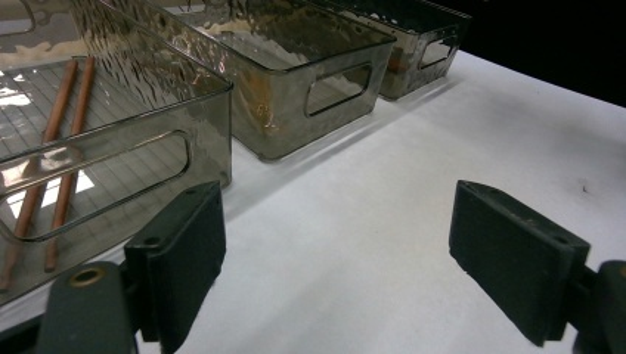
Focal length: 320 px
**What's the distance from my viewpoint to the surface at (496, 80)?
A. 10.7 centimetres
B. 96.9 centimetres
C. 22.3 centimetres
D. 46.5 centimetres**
D

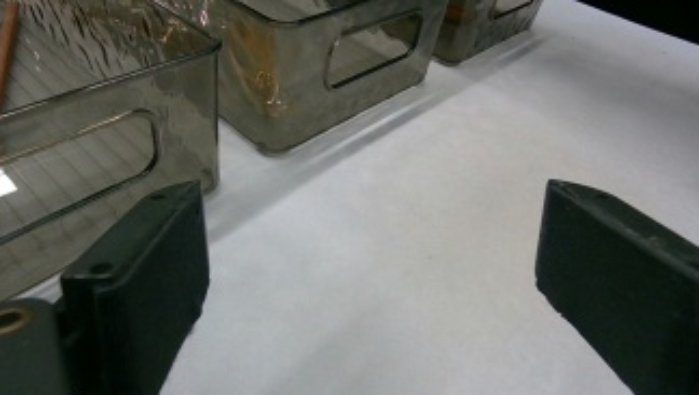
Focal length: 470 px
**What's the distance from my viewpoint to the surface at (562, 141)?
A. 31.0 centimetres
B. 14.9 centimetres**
A

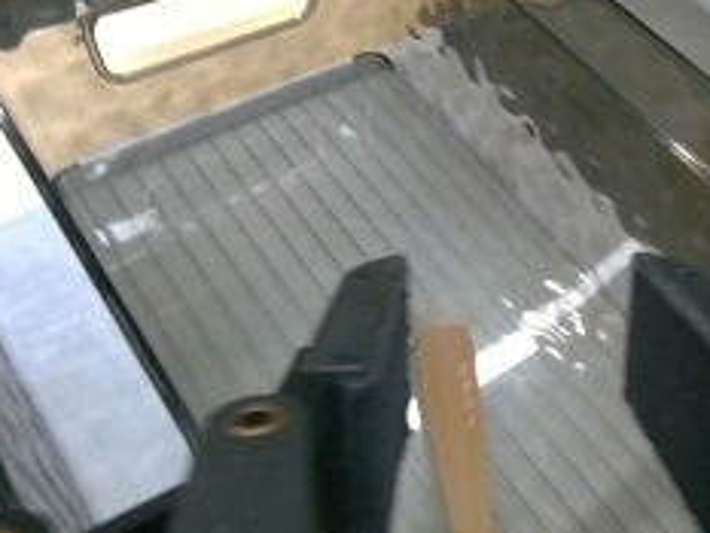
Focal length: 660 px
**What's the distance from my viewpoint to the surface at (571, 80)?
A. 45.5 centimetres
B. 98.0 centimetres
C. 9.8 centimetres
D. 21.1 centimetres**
D

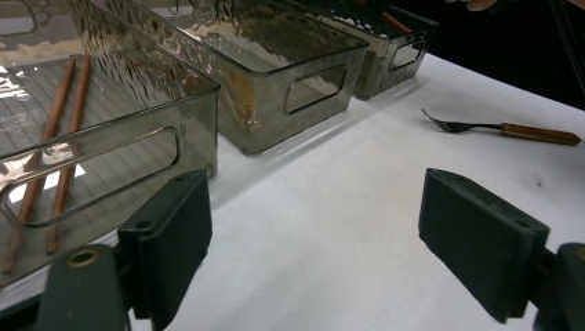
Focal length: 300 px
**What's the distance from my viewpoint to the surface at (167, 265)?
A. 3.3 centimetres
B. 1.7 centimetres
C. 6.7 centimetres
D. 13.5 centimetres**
C

